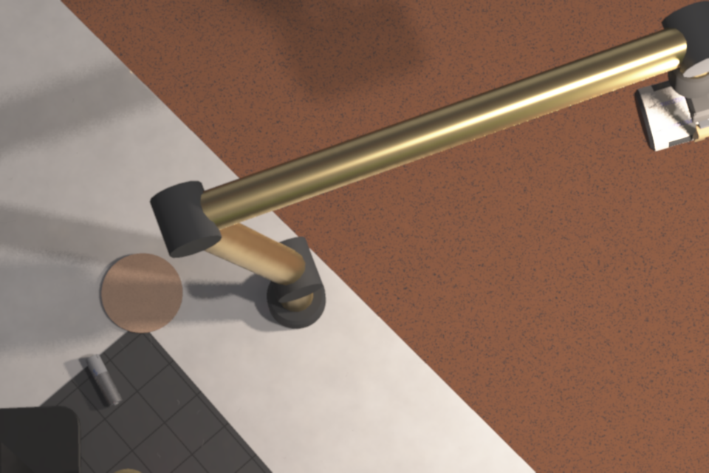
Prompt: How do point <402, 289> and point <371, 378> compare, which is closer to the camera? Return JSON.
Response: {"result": "point <371, 378>"}

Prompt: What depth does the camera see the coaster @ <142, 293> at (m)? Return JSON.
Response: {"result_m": 2.88}

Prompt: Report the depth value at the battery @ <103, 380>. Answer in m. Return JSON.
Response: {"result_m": 2.84}

